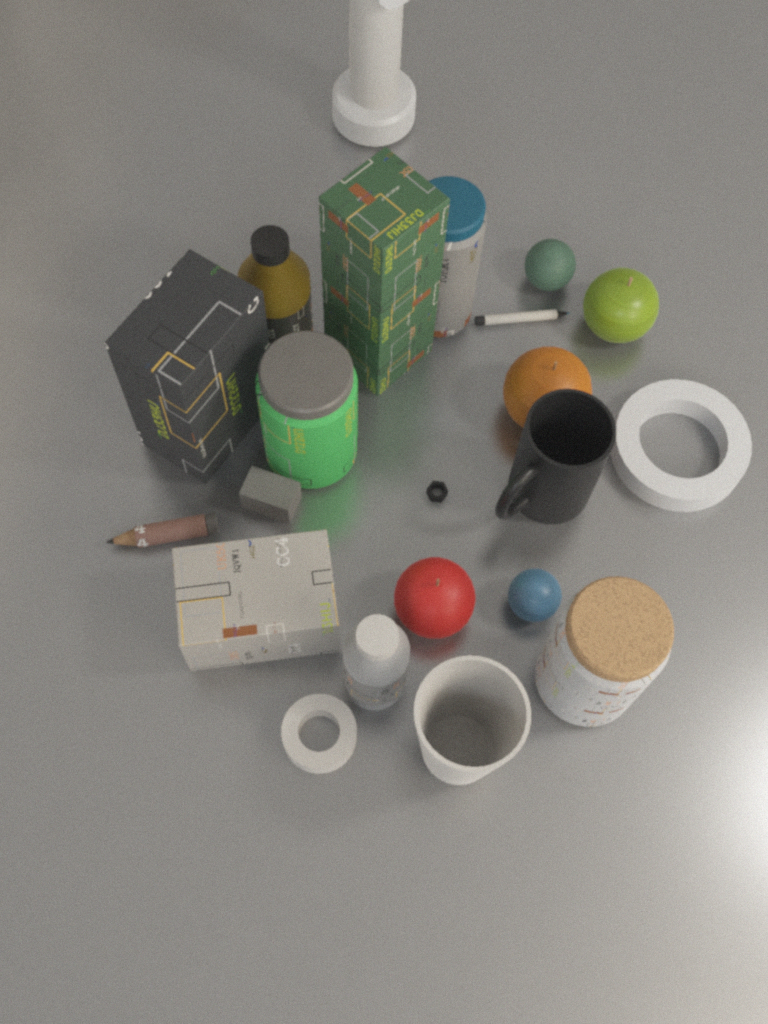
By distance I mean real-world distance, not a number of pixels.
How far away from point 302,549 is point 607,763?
28.6cm

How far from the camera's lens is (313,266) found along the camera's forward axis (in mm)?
1038

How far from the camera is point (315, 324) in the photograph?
3.320ft

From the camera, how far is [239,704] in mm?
868

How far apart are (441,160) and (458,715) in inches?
21.77

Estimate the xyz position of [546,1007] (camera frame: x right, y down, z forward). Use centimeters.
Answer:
(11.5, 35.0, 78.5)

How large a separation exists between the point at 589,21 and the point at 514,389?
19.48 inches

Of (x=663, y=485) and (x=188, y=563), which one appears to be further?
(x=663, y=485)

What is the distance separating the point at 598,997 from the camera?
0.789 meters

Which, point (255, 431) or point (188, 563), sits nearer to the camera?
point (188, 563)

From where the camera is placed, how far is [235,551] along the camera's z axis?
84.6 cm

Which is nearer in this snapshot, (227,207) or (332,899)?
(332,899)

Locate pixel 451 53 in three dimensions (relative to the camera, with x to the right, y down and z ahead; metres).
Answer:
(0.070, -0.474, 1.151)

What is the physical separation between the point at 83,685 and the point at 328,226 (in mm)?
401

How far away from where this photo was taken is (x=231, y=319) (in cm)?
82.1

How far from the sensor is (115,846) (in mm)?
822

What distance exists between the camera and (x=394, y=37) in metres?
1.001
